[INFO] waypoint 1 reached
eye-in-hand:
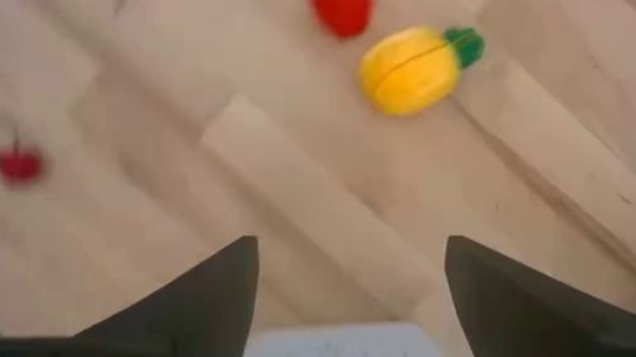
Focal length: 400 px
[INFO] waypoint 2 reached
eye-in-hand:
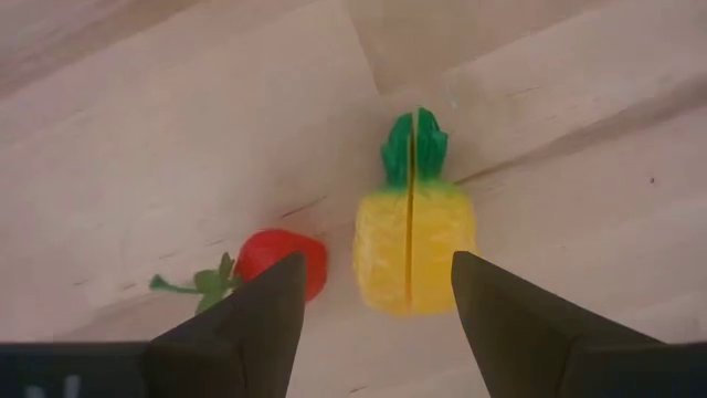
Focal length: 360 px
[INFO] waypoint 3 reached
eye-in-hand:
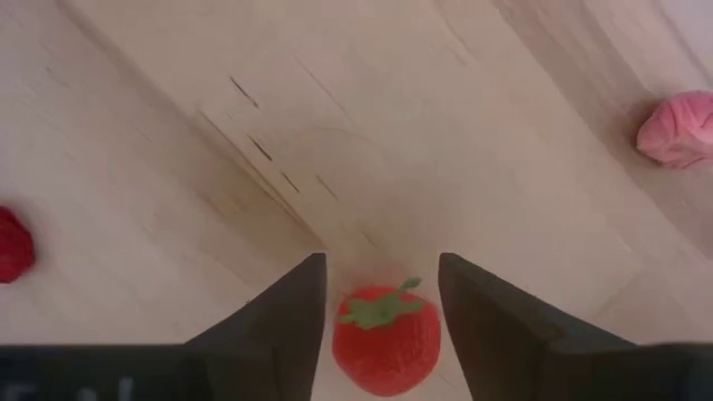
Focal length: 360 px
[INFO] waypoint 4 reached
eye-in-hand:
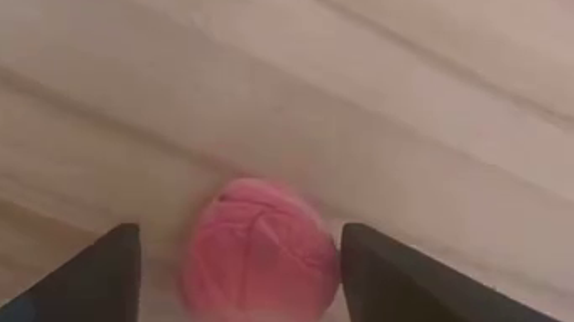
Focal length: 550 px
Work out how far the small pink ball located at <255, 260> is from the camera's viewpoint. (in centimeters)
11.0
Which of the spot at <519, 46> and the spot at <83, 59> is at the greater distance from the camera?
spot at <519, 46>
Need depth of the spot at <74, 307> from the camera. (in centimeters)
6.6
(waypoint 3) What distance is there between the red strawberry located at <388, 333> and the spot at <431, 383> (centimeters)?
6.4
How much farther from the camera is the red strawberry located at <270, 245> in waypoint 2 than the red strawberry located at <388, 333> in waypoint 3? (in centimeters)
3.4
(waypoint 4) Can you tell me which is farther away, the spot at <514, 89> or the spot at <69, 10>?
spot at <514, 89>
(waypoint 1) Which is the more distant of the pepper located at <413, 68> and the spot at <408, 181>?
spot at <408, 181>
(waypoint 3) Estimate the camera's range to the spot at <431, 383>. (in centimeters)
15.8
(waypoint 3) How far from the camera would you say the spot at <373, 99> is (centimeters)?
13.8
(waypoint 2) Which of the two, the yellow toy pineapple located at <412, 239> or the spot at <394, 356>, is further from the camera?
spot at <394, 356>
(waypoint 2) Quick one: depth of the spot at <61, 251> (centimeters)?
18.0
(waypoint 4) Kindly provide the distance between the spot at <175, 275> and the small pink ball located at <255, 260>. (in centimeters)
2.1
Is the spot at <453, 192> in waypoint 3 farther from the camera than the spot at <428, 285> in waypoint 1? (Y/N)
N.
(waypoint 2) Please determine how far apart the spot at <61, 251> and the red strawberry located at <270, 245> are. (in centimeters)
11.9
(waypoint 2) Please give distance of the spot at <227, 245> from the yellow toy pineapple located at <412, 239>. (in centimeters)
9.7
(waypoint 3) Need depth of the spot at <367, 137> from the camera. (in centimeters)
13.9
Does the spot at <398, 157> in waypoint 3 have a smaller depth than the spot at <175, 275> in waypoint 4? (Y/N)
N.
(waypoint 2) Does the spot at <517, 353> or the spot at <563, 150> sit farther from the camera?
spot at <563, 150>
